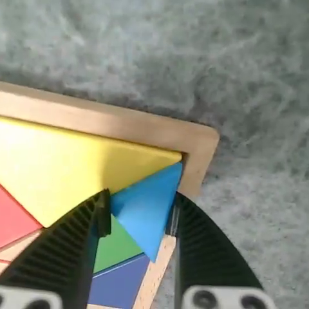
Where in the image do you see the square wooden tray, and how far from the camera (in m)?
(57,107), 0.107 m

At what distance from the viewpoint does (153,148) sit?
0.116 meters

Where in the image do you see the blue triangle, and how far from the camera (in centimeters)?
[147, 196], 11.6 centimeters

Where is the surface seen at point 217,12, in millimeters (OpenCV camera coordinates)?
(22, -49, 102)

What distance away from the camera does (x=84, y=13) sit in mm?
101

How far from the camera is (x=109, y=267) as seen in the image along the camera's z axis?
0.145 meters

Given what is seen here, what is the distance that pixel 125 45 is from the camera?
0.106 meters

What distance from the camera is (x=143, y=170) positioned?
0.393ft

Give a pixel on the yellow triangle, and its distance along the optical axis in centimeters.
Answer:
(44, 161), 11.7 centimeters

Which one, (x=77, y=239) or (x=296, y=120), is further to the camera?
(x=296, y=120)

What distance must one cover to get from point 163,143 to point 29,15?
0.219 feet

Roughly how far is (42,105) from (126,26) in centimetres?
4.2

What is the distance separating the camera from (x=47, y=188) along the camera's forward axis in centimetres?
12.3

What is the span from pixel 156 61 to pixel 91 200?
6.1cm

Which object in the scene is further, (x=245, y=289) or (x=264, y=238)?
(x=264, y=238)

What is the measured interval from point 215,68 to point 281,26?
0.084 ft

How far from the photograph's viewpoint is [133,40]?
0.105 metres

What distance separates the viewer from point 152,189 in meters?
0.117

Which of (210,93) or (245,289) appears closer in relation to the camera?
(245,289)

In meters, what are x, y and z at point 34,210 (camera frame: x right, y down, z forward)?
(-0.053, 0.025, 0.128)
